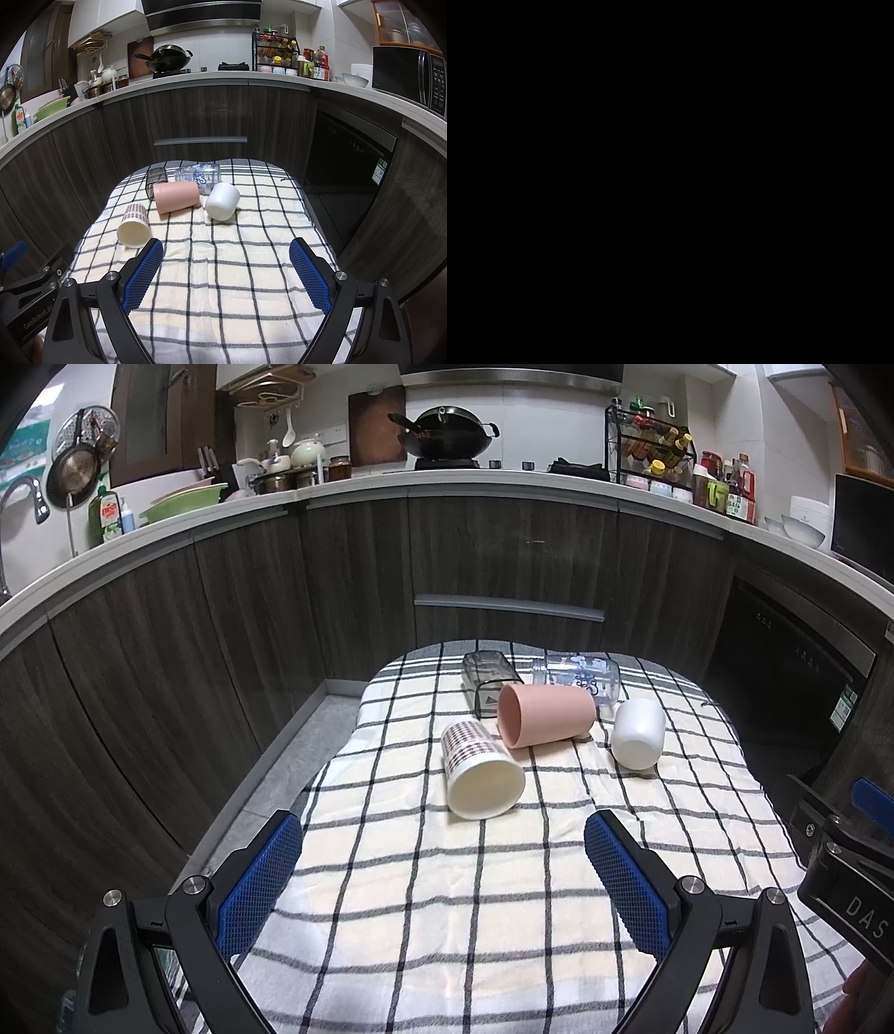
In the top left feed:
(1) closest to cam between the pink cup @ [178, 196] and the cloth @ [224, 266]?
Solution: cloth
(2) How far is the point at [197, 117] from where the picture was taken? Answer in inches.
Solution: 35.5
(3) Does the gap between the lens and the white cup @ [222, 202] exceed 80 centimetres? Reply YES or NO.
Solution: NO.
